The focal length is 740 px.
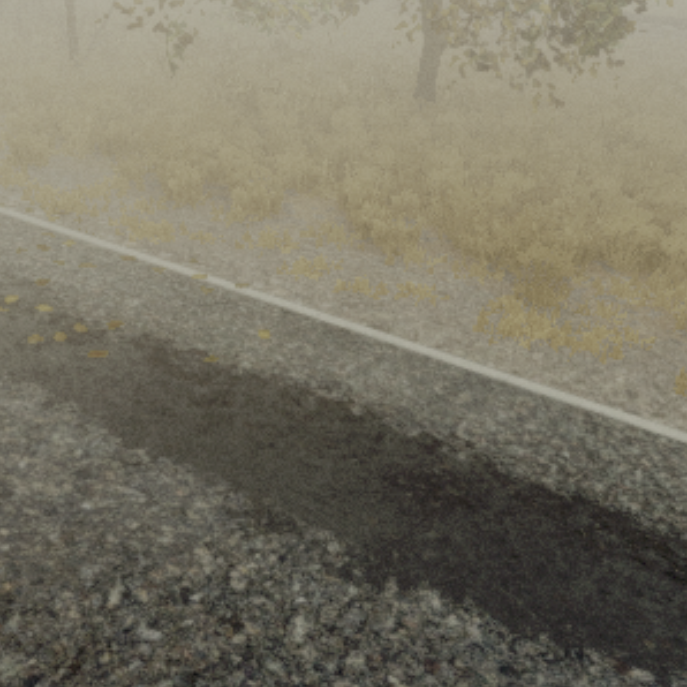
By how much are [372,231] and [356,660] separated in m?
5.93

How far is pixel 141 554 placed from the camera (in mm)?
3832

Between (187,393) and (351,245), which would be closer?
(187,393)

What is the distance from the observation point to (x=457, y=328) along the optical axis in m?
7.00

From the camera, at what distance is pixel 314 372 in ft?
18.7

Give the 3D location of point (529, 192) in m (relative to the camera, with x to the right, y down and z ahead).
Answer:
(2.60, -2.09, 10.63)

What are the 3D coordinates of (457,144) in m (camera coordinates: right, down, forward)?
(1.75, -3.06, 11.73)

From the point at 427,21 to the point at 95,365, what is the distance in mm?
11376

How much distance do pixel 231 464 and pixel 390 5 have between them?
89.8 ft

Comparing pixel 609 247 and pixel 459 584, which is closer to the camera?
pixel 459 584

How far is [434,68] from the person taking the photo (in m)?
14.7

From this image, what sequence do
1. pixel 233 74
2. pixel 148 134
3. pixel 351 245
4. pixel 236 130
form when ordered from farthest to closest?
pixel 233 74 > pixel 236 130 > pixel 148 134 > pixel 351 245

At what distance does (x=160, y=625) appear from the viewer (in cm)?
343

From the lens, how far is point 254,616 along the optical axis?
3526mm

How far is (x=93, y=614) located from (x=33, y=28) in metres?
19.5

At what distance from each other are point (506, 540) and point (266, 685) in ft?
5.41

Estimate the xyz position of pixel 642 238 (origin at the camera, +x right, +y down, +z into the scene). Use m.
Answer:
(3.33, -1.15, 8.45)

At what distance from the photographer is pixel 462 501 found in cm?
445

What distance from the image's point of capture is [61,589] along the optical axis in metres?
3.58

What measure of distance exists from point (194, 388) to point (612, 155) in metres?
9.61

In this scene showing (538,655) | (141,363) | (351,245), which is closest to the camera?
(538,655)

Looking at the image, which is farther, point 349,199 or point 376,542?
point 349,199

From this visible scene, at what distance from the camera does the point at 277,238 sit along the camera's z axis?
8490 millimetres
